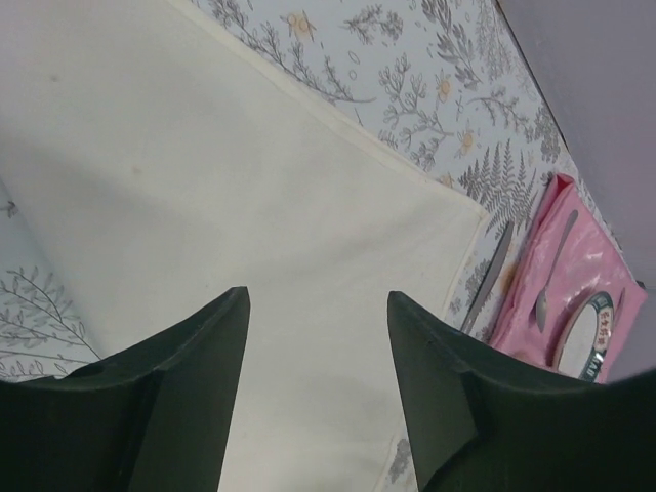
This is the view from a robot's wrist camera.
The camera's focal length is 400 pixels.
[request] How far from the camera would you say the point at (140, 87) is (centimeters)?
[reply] Roughly 20.2 centimeters.
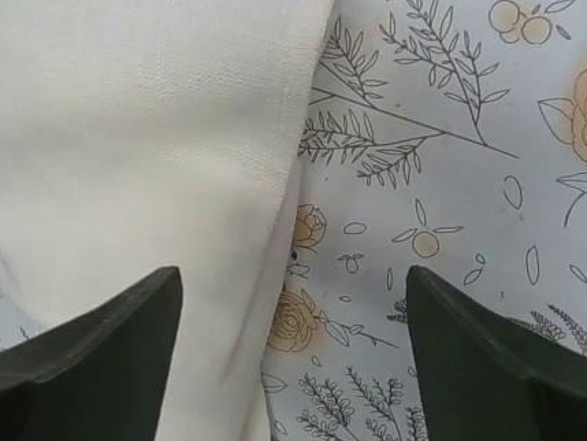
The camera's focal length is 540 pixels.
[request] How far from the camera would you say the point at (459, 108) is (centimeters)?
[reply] Roughly 17.2 centimeters.
